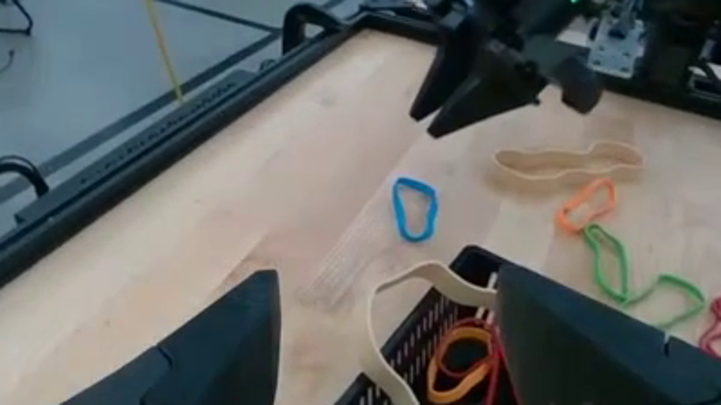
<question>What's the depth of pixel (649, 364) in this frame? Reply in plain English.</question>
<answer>I'd estimate 7 centimetres.</answer>
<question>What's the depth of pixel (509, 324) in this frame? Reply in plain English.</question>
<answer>I'd estimate 10 centimetres.</answer>
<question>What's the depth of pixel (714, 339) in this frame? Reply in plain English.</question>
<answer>I'd estimate 38 centimetres.</answer>
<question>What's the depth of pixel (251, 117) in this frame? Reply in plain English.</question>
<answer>I'd estimate 53 centimetres.</answer>
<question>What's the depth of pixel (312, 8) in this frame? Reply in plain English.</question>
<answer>I'd estimate 69 centimetres.</answer>
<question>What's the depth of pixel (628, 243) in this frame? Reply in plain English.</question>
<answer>I'd estimate 45 centimetres.</answer>
